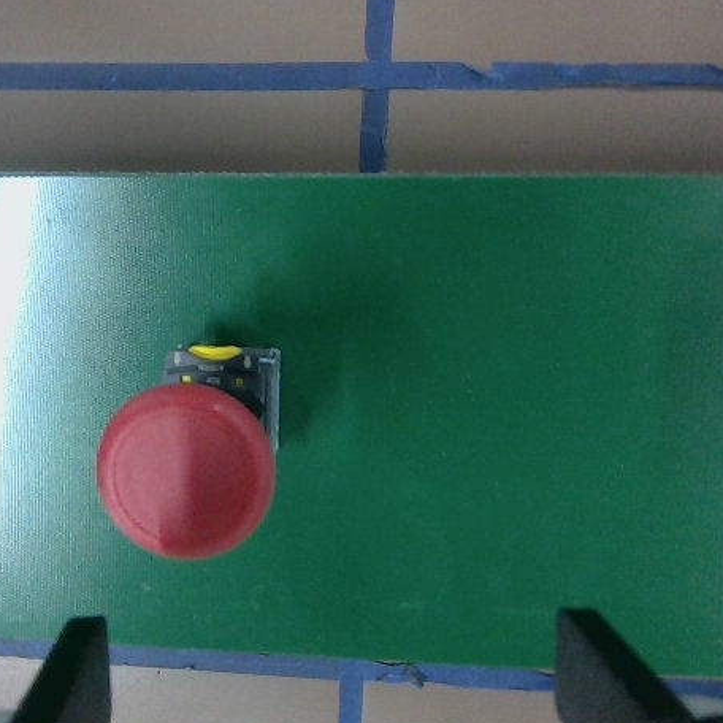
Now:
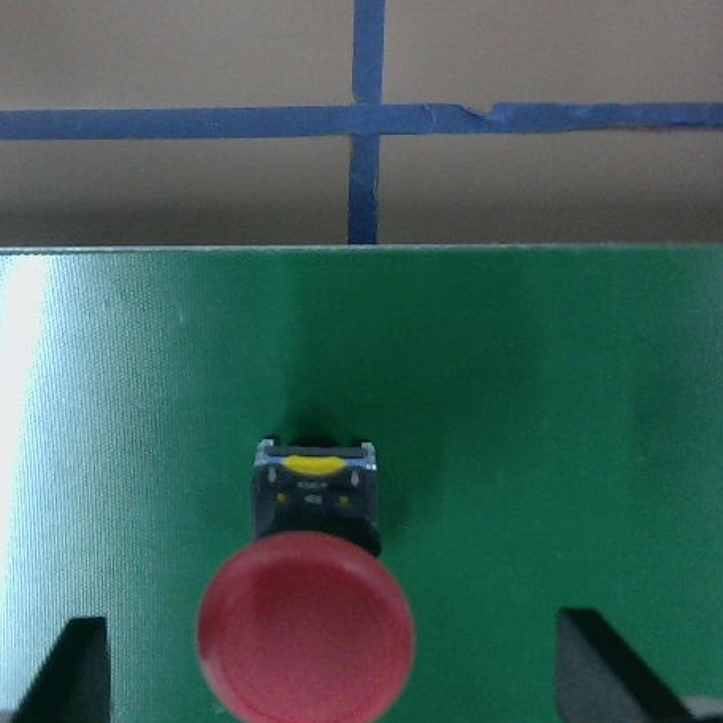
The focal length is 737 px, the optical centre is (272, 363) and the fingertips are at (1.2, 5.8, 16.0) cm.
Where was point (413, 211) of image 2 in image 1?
[418, 159]
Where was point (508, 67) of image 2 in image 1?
[507, 29]
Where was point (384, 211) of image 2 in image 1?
[392, 159]
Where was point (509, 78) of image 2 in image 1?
[508, 39]
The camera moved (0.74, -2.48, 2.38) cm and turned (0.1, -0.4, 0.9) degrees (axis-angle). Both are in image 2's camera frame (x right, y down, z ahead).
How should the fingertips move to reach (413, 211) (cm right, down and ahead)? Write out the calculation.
Match in image 1: (418, 159)
Lens distortion: small
Corrected for the turn = (418, 159) rotated by (-0.1, 0.4, -0.9) degrees = (420, 158)
Parallax in y = 158 - 211 = -53 px
Pixels from centre = 158 - 363 = -205 px
Depth = (focal length * move down - pixels from centre * move ahead) / parallax = (737 * (-2.48) - (-205) * 2.38) / (-53) = (-1827.76 - (-487.9)) / (-53) = -1339.86 / (-53) = 25.3 cm
Right of the camera = (x - centre x) * depth / focal length = (413 - 272) * 25.3 / 737 = 4.8 cm
Down from the camera = (y - centre y) * depth / focal length = (211 - 363) * 25.3 / 737 = -5.2 cm
Offset = (right, down, depth) - fingertips = (4.8, -5.2, 25.3) - (1.2, 5.8, 16.0) = (3.6, -11.0, 9.3) cm
If I closed now, would that point be between the fingertips? no
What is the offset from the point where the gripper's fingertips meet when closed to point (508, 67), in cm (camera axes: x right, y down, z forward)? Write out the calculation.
Match in image 1: (507, 29)
Lens distortion: small
Corrected for the turn = (507, 29) rotated by (-0.1, 0.4, -0.9) degrees = (507, 26)
Parallax in y = 26 - 67 = -41 px
Pixels from centre = 26 - 363 = -337 px
Depth = (focal length * move down - pixels from centre * move ahead) / parallax = (737 * (-2.48) - (-337) * 2.38) / (-41) = (-1827.76 - (-802.06)) / (-41) = -1025.7 / (-41) = 25.0 cm
Right of the camera = (x - centre x) * depth / focal length = (508 - 272) * 25.0 / 737 = 8.0 cm
Down from the camera = (y - centre y) * depth / focal length = (67 - 363) * 25.0 / 737 = -10.0 cm
Offset = (right, down, depth) - fingertips = (8.0, -10.0, 25.0) - (1.2, 5.8, 16.0) = (6.8, -15.8, 9.0) cm
If I closed now, would that point be between the fingertips? no
